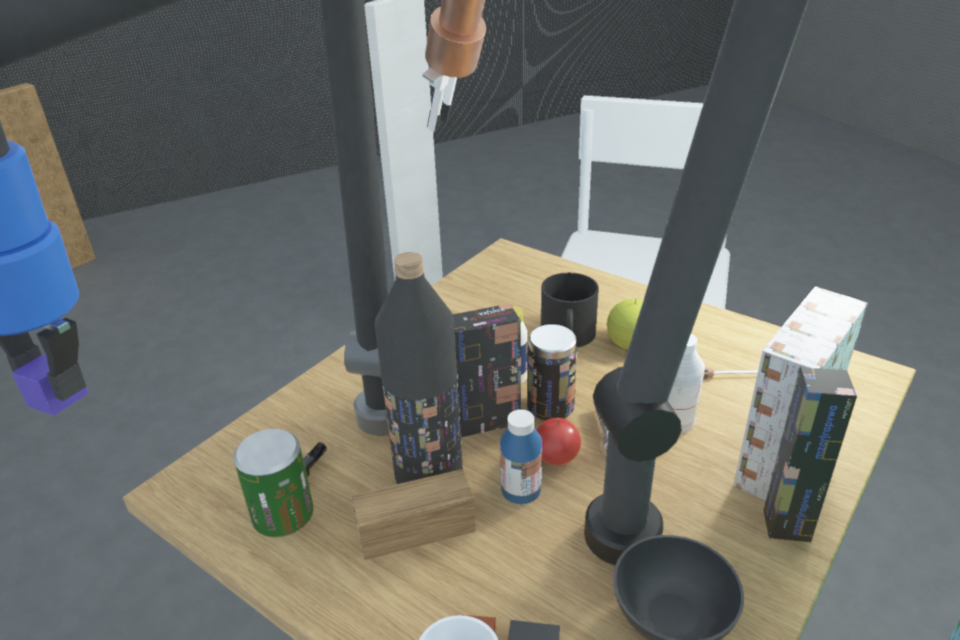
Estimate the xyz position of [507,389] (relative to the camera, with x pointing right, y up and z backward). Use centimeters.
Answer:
(3.6, -9.1, -100.7)

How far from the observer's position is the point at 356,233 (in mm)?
894

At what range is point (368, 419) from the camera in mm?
1019

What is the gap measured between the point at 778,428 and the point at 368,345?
0.498 meters

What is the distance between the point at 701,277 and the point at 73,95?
325.7 centimetres

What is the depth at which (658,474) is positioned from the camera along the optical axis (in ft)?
3.157

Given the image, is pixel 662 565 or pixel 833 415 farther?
pixel 662 565

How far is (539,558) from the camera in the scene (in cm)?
86.1

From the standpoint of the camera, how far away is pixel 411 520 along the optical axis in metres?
0.854

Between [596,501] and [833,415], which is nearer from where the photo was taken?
[833,415]

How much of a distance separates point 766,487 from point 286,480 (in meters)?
0.560

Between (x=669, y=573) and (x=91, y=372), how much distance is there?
2.220 m

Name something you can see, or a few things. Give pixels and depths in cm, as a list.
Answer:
- mug (571, 311): 114.0 cm
- bottle (419, 375): 83.8 cm

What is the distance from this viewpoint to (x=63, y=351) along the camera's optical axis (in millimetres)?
568

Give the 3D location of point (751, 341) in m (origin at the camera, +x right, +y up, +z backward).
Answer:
(0.422, -0.033, -1.189)

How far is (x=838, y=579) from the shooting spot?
1.747 metres

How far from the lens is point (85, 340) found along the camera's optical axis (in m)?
2.640

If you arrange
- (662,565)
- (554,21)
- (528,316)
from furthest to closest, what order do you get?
1. (554,21)
2. (528,316)
3. (662,565)
